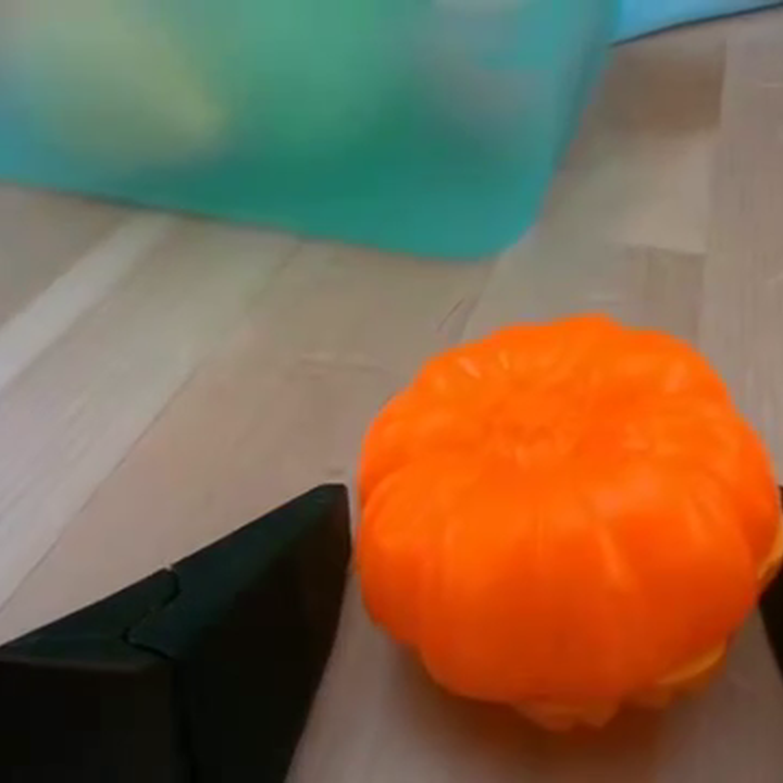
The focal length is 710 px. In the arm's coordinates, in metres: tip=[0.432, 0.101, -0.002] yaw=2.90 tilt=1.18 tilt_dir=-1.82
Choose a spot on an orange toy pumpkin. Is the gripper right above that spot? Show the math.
Orange toy pumpkin: at (560, 510)
Going straight down, the gripper lands at: (554, 521)
Offset right in the picture ≈ -0.004 m
Offset up in the picture ≈ -0.026 m
Picture right, in the arm's axes = (cos(yaw), sin(yaw)) = (cos(2.90), sin(2.90)) = (-0.971, 0.239)
Picture up, in the arm's axes = (-sin(yaw), cos(yaw)) = (-0.239, -0.971)
Move = offset right × picture right + offset up × picture up = -0.004 × (-0.971, 0.239) + (-0.026) × (-0.239, -0.971) = (0.010, 0.024) m
Goal = tip + move = (0.432, 0.101) + (0.010, 0.024) = (0.442, 0.125) m
Distance to move = √(0.010² + 0.024²) = 0.026 m
Lined up (within 0.02 m)? 0.026 ≥ 0.02, so no
